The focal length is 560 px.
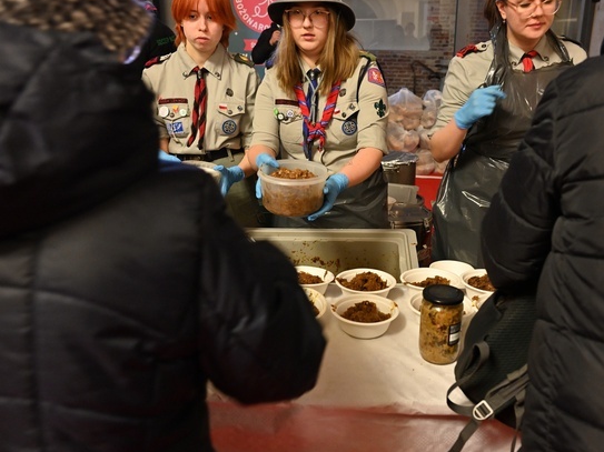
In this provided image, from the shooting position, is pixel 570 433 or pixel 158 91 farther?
pixel 158 91

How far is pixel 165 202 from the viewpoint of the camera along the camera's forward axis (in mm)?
757

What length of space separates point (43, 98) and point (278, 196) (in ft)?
4.45

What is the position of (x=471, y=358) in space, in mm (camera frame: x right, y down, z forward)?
(380, 298, 1243)

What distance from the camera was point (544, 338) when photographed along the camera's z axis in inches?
39.9

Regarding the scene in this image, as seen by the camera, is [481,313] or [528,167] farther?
[481,313]

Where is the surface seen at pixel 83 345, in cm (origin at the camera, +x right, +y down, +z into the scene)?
(-28, 15, 75)

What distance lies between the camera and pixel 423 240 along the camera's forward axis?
3.34m

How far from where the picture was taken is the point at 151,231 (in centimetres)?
74

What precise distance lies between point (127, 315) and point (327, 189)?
1.49 metres

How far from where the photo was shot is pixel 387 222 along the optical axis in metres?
2.84

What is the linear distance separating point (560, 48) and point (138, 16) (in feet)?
6.99

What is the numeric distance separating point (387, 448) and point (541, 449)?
0.50 m

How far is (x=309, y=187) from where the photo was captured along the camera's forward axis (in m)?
1.98

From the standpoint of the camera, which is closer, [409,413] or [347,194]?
[409,413]

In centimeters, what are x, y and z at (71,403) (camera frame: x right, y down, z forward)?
(-30, 24, 77)

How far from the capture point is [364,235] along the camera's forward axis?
7.33 feet

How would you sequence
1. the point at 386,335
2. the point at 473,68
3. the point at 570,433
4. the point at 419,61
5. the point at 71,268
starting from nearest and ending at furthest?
the point at 71,268, the point at 570,433, the point at 386,335, the point at 473,68, the point at 419,61

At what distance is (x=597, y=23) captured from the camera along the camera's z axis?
15.5 feet

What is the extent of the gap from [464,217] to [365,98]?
700mm

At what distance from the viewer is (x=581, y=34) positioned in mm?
4956

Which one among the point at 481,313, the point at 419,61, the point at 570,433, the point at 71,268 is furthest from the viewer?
the point at 419,61

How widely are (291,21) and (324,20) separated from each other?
14 cm
